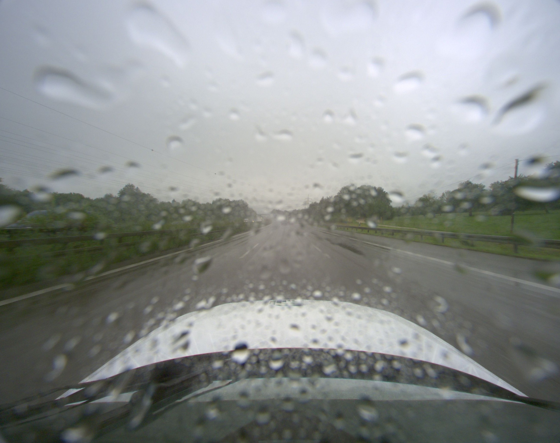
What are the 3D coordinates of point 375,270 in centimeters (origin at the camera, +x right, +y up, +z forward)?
(283, -151, 647)

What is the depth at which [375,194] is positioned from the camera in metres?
77.8

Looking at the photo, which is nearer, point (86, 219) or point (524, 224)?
point (86, 219)

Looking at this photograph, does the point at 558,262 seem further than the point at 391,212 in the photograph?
No

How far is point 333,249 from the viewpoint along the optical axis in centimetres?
1150

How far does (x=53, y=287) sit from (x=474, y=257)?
13678 mm

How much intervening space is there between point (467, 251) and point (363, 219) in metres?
17.3

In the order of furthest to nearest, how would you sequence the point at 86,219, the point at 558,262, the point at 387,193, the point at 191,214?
the point at 387,193 > the point at 191,214 > the point at 86,219 > the point at 558,262

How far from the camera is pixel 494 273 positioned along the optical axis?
577 cm

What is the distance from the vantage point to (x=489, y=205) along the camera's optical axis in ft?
190

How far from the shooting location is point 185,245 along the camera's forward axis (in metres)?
13.6

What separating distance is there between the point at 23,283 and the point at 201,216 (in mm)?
16711

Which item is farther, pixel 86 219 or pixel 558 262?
pixel 86 219

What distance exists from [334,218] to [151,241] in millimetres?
54922

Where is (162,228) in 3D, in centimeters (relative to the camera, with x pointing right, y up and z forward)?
(-763, -49, 1322)

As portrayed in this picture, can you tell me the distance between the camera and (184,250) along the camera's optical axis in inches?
464

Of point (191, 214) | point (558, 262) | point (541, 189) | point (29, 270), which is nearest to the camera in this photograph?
point (29, 270)

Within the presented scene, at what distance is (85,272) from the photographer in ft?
21.4

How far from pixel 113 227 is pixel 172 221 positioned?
553cm

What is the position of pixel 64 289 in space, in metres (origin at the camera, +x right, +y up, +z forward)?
(-6.38, -1.99, 6.11)

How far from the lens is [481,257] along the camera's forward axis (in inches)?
325

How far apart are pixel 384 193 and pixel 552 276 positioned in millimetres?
77915

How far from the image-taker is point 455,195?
6078 cm
